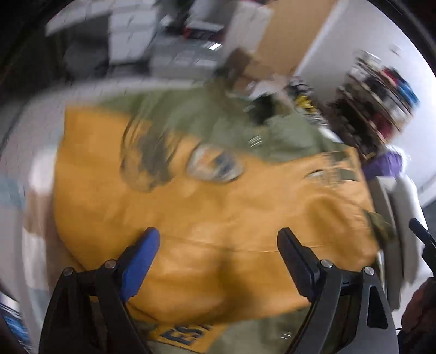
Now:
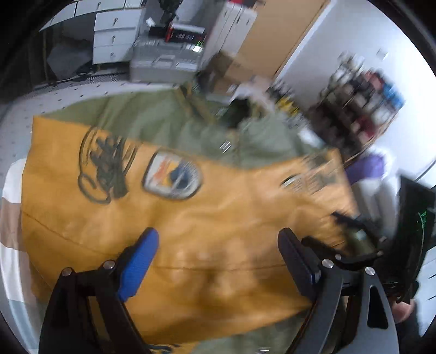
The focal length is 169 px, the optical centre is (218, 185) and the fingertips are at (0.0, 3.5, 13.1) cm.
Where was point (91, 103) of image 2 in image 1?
[125, 99]
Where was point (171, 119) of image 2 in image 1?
[202, 114]
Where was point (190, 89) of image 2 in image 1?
[217, 87]
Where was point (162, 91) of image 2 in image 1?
[192, 89]
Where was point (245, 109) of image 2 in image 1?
[269, 106]
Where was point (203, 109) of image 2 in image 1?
[232, 105]
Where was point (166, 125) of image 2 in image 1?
[199, 120]
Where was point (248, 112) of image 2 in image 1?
[272, 109]
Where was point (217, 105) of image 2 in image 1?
[244, 102]
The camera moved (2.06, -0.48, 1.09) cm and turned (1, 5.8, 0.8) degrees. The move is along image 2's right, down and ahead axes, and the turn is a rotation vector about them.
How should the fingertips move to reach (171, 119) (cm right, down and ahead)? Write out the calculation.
Same point in image 1: (202, 114)
Lens distortion: too large to triangulate
Estimated depth ≈ 23.5 cm
Right of the camera ≈ -7.2 cm
Down from the camera ≈ -10.0 cm
From the fingertips = (right, down, depth) - fingertips = (-7.2, -10.0, 23.5) - (0.0, 3.5, 13.1) = (-7.2, -13.5, 10.4) cm
Between the fingers? no
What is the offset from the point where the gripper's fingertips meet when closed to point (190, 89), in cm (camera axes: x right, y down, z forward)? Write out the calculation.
Same point in image 1: (217, 87)
Lens distortion: too large to triangulate
Estimated depth ≈ 28.3 cm
Right of the camera ≈ -5.4 cm
Down from the camera ≈ -18.2 cm
From the fingertips = (right, down, depth) - fingertips = (-5.4, -18.2, 28.3) - (0.0, 3.5, 13.1) = (-5.4, -21.7, 15.2) cm
Between the fingers? no
